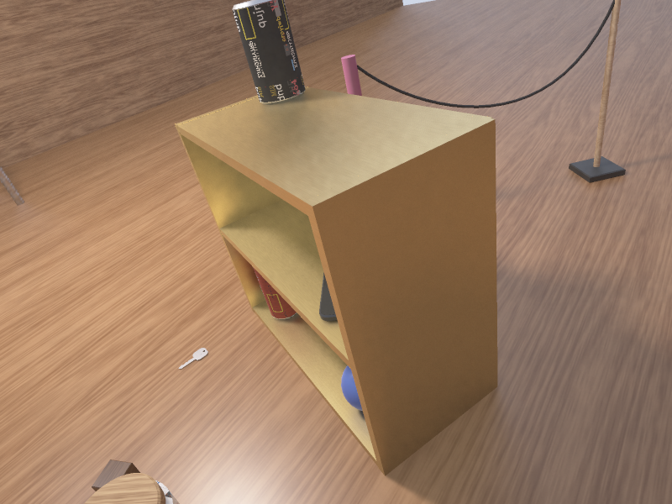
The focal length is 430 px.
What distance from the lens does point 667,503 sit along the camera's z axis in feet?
1.35

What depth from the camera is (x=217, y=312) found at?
2.661 feet

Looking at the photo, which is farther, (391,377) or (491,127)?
(391,377)

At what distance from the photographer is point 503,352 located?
1.964 ft

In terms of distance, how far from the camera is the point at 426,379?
0.46 m

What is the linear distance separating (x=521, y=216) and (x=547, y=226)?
2.34 inches

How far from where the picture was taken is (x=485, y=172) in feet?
1.27

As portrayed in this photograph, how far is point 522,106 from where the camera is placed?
1380mm

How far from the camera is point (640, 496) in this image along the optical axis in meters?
0.42

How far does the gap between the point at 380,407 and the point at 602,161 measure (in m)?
0.82

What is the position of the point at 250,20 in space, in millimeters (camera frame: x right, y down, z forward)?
(-103, -281, 525)

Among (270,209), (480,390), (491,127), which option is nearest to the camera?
(491,127)

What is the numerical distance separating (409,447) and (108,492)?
308 millimetres

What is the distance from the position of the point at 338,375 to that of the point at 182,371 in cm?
26.7

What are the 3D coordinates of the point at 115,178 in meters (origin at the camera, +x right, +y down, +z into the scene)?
(-0.839, -0.280, 1.650)

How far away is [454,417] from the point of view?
1.727 ft

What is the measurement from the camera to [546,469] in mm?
460

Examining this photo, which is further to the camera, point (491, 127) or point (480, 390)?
point (480, 390)

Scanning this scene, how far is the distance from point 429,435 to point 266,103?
47.0 cm

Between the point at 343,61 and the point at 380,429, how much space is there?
2.030 ft

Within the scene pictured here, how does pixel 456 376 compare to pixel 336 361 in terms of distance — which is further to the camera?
pixel 336 361

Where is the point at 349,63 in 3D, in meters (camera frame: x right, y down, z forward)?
(0.025, -0.336, 0.773)

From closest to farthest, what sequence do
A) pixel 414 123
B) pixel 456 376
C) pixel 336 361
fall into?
pixel 414 123
pixel 456 376
pixel 336 361
